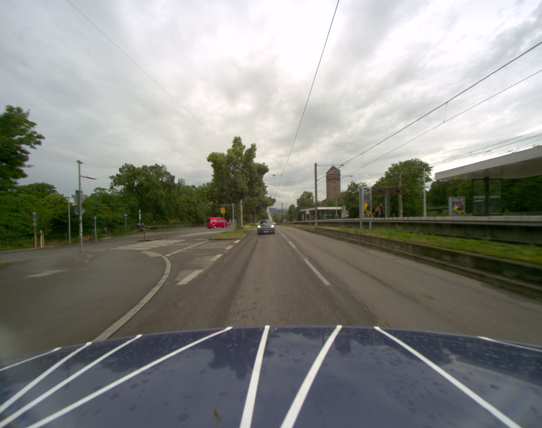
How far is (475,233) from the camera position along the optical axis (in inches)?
435

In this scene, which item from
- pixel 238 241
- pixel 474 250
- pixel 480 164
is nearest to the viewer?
pixel 474 250

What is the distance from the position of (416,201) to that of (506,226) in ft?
163

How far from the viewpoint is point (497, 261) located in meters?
4.96

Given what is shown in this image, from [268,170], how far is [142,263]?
1956 cm

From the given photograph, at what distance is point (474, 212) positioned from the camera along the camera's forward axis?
13501mm

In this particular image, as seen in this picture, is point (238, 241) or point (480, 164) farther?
point (238, 241)

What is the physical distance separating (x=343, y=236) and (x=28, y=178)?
17.4 metres

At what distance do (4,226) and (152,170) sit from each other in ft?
132

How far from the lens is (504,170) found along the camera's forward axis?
1027cm

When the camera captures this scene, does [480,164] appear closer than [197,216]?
Yes

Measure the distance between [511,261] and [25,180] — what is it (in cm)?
1823

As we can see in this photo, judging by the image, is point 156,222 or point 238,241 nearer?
point 238,241

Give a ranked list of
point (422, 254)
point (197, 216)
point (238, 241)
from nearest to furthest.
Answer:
point (422, 254) → point (238, 241) → point (197, 216)

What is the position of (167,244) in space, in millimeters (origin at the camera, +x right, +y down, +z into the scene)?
(-8279, 2431, 16669)

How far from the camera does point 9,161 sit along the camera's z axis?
8.66 meters

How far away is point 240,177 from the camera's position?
24033 mm

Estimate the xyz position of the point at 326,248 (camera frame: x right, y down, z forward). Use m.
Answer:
(2.76, 1.73, 10.70)

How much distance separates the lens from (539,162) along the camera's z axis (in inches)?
349

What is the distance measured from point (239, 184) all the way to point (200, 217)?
47.3m

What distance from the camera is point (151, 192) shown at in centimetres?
3789

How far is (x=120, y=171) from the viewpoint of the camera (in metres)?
42.5

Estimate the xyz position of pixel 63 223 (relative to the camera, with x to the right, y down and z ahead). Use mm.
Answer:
(-27251, 1300, 27391)
